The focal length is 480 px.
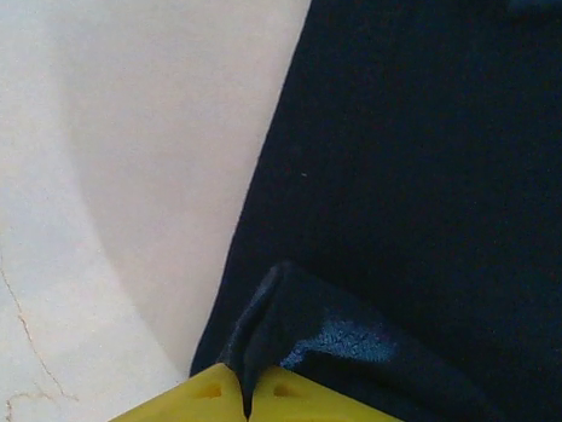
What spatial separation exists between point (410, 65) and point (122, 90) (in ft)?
0.252

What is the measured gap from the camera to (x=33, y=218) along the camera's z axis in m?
0.145

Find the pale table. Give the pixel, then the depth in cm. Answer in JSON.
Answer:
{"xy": [38, 108], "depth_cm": 13.9}

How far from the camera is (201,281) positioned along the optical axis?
0.439 ft

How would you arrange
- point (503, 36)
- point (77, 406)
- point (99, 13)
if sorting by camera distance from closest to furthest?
point (503, 36)
point (99, 13)
point (77, 406)

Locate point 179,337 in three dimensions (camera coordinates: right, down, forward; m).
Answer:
(-0.030, 0.038, 0.138)

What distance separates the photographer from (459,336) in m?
0.116

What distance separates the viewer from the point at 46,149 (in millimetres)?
140

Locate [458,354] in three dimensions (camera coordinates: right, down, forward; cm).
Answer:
(4.2, 3.4, 11.6)

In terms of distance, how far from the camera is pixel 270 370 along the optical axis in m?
0.088

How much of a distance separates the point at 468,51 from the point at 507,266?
49 millimetres

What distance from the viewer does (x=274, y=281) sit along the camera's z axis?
124mm

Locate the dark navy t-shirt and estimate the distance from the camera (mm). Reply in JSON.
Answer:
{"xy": [435, 168], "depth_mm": 113}

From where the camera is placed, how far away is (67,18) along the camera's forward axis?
13.2 cm

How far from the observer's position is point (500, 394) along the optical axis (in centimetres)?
11.5

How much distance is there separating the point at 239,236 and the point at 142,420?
6.5 cm

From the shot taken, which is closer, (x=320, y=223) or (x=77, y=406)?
(x=320, y=223)

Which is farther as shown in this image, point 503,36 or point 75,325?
point 75,325

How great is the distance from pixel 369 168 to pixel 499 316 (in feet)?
0.149
